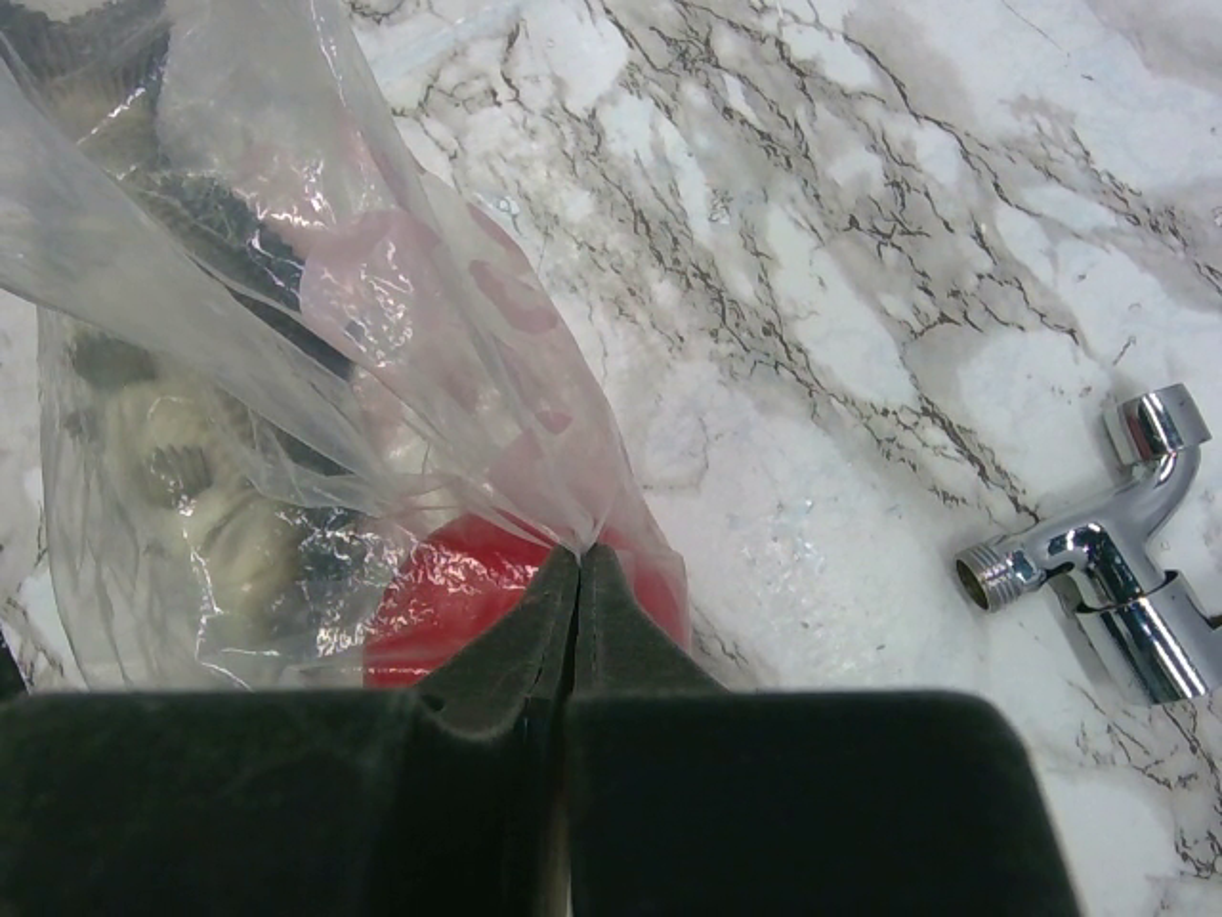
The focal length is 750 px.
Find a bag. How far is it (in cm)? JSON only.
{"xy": [329, 425], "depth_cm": 22.4}
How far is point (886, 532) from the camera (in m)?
0.233
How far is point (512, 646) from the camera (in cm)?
9.3
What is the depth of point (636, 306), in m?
0.241
